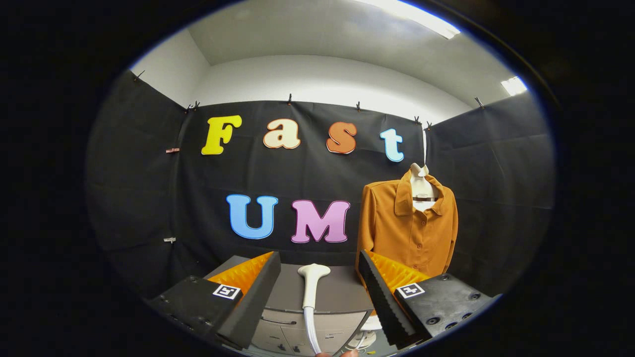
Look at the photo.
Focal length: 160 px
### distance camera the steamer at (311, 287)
417 mm

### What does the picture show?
A fisheye view shows a gripper in front of a white handheld tool with a hose, a brown shirt on a hanger, and a black cloth backdrop with colorful letters.

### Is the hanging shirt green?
No, it's orange-brown.

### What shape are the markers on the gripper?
Square.

